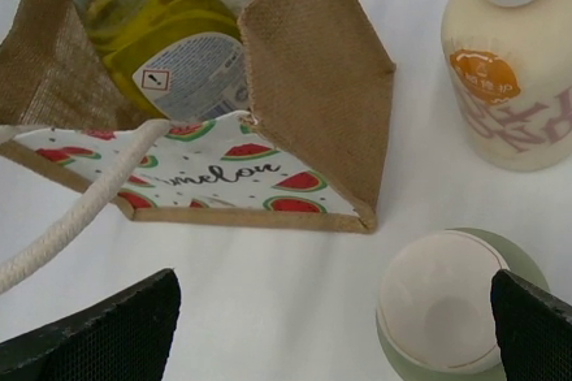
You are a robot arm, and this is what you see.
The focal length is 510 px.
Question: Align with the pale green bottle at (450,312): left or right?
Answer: right

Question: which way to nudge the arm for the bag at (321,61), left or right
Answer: left

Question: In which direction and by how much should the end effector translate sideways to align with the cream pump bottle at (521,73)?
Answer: 3.4 inches to the right

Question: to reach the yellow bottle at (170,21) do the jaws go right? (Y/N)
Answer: N

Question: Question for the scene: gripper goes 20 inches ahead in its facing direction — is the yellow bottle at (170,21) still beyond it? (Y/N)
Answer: N

